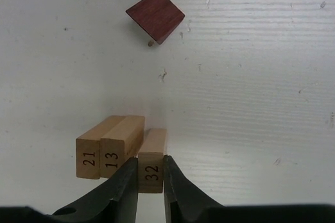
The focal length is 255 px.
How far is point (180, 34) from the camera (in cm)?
19.7
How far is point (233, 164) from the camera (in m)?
0.217
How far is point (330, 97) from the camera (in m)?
0.197
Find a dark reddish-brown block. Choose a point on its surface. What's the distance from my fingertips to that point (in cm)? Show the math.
Where the fingertips would meet: pixel (150, 162), depth ≈ 14.9 cm
Dark reddish-brown block: pixel (155, 16), depth ≈ 17.9 cm
Forward = object depth - fingertip depth = 17.9 - 14.9 = 3.0 cm
Right of the fingertips ≈ 0.2 cm
Down from the fingertips ≈ -10.0 cm
Straight-line distance = √(forward² + right² + down²) = √(3.0² + 0.2² + (-10.0)²) = 10.4 cm
